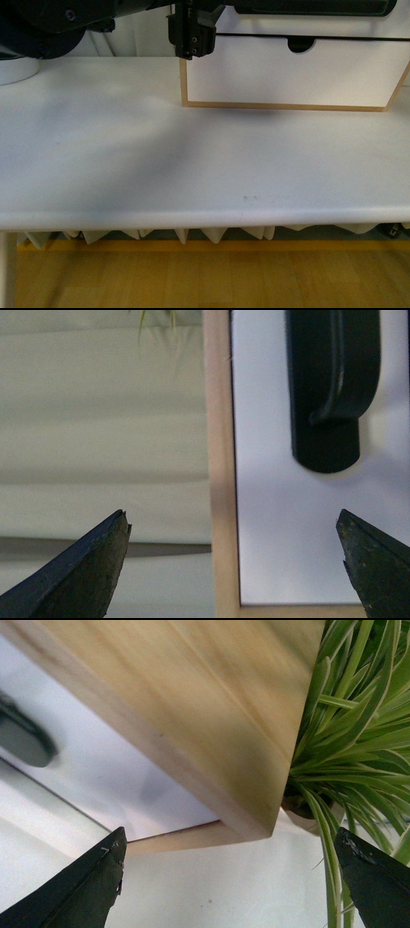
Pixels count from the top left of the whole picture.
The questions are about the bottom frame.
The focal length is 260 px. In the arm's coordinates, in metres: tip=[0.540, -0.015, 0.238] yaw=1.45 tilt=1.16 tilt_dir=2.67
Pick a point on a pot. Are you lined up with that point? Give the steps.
Pot: pixel (301, 813)
Spot straight below the gripper: (225, 834)
Gap right in the picture ≈ 0.145 m
Gap up in the picture ≈ 0.059 m
Picture right, in the arm's axes = (cos(yaw), sin(yaw)) = (cos(1.45), sin(1.45)) = (0.121, 0.993)
Picture up, in the arm's axes = (-sin(yaw), cos(yaw)) = (-0.993, 0.121)
Move = gap right × picture right + gap up × picture up = 0.145 × (0.121, 0.993) + 0.059 × (-0.993, 0.121) = (-0.041, 0.151) m
New position = tip + move = (0.540, -0.015) + (-0.041, 0.151) = (0.499, 0.136) m
Length of the move = √((-0.041)² + 0.151²) = 0.156 m
Lined up (within 0.02 m)? 0.156 ≥ 0.02, so no
